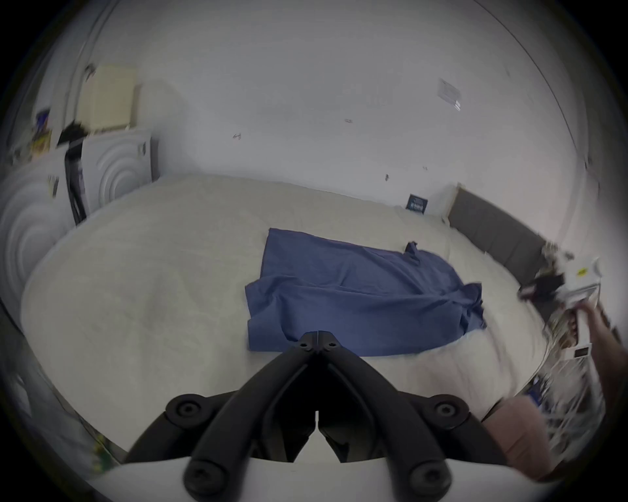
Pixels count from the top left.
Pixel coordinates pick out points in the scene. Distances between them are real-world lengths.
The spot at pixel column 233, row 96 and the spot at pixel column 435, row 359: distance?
145.2 cm
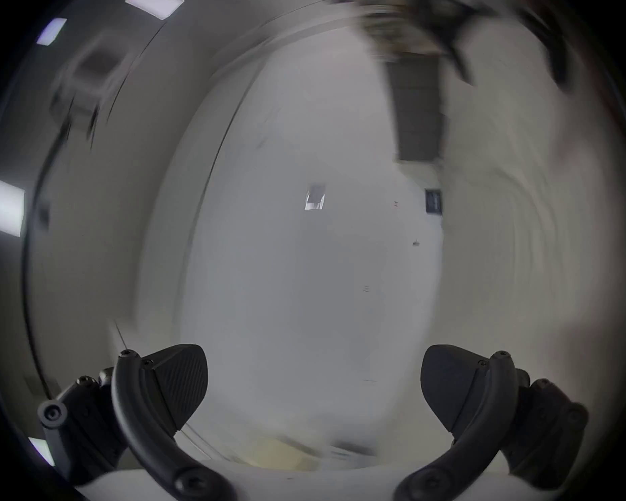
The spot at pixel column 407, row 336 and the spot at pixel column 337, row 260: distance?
72.0 cm
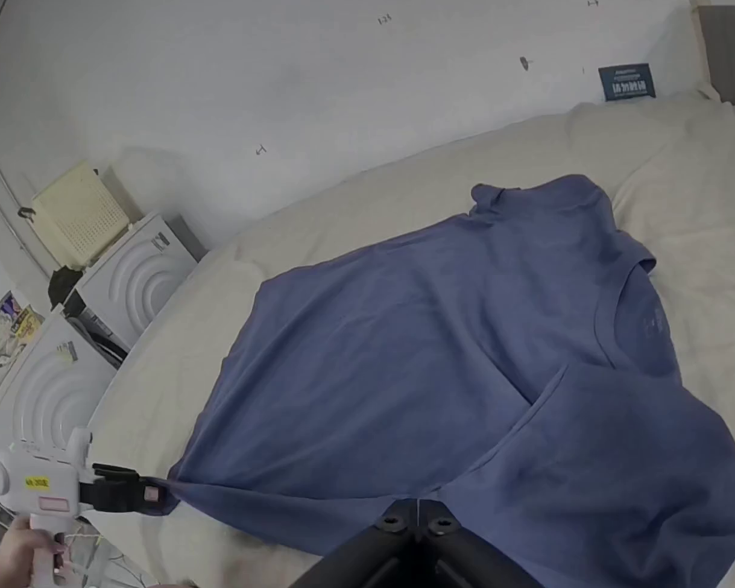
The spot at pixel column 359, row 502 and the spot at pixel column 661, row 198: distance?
49.8 cm
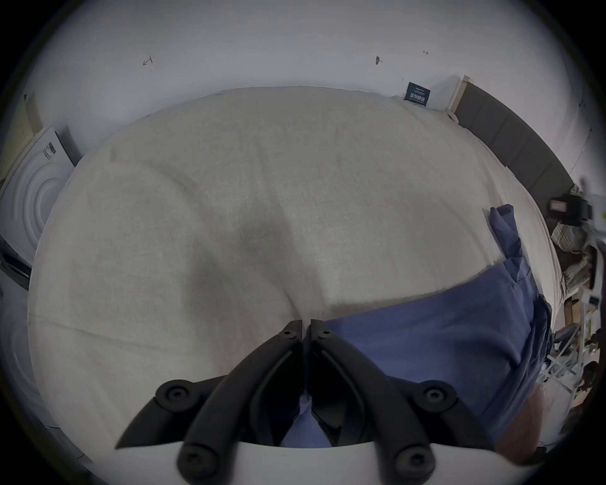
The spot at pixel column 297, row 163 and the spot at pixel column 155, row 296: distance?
24.1 cm
